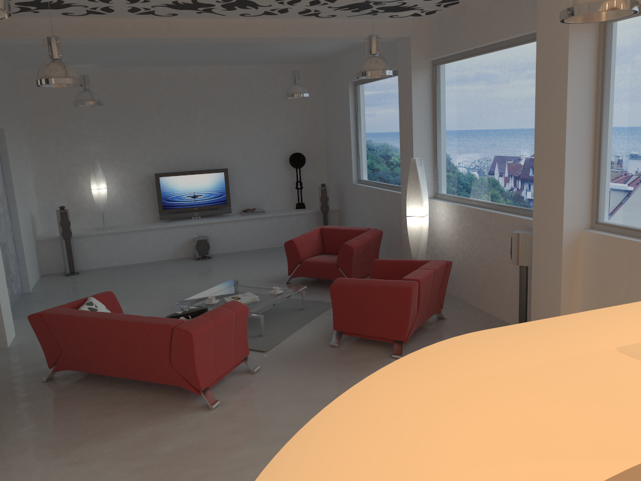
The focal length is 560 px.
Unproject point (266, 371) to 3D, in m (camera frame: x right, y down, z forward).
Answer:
(-0.50, 1.23, 5.23)

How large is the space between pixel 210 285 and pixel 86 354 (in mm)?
3431

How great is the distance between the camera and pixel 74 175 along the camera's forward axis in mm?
10086

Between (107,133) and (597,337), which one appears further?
(107,133)

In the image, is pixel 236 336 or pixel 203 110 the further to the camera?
pixel 203 110

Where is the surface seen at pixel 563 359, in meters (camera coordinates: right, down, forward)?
(0.47, 0.23, 1.07)

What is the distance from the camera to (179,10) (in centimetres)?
582

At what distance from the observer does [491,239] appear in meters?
6.24

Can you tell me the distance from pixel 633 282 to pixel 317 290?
418cm

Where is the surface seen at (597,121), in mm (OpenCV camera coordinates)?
(2370, -1020, 4750)

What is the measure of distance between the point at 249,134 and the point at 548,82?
701 centimetres

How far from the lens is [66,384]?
5179mm

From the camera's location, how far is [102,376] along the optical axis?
533 cm

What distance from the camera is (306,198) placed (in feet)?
37.8

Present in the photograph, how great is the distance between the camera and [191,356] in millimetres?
4447

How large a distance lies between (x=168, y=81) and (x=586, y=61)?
7.73 metres

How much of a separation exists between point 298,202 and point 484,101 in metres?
5.53

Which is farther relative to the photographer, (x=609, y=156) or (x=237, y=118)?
(x=237, y=118)

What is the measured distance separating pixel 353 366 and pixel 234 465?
176cm

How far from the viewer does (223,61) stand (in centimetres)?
995

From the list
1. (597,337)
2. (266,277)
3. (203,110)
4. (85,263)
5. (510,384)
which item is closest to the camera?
(510,384)

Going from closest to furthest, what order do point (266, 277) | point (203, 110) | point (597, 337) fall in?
point (597, 337), point (266, 277), point (203, 110)

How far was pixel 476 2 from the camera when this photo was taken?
6025mm
